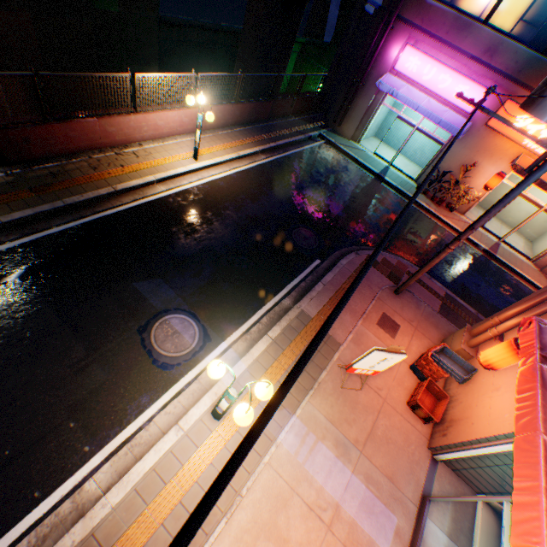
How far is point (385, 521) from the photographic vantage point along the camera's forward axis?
529 centimetres

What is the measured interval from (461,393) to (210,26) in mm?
30203

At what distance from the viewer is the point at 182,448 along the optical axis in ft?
16.3

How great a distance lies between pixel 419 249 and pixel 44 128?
1407cm

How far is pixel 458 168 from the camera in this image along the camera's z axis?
584 inches

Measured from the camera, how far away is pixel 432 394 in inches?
292

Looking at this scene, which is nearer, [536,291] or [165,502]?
[165,502]

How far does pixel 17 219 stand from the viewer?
6.64 metres

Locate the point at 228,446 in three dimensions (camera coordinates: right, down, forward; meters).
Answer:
(-0.85, 3.29, 5.20)

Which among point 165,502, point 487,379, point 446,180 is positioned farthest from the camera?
point 446,180

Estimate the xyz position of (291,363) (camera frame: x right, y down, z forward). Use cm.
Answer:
(43, 220, 666)

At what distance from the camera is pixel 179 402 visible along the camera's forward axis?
5566 mm

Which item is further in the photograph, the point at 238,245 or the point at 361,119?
the point at 361,119

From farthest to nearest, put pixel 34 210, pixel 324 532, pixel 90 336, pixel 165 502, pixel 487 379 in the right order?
pixel 34 210 → pixel 487 379 → pixel 90 336 → pixel 324 532 → pixel 165 502

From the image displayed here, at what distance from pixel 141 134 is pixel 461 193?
16.2 meters

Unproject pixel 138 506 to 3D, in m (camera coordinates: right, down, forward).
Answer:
(-2.14, 3.68, 4.32)

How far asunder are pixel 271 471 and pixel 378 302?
5902mm

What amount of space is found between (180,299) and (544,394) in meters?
7.03

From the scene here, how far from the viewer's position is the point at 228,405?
462 centimetres

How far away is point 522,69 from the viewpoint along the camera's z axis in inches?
459

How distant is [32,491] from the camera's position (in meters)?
4.20

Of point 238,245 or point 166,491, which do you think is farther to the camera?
point 238,245

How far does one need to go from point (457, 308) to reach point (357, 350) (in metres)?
5.33
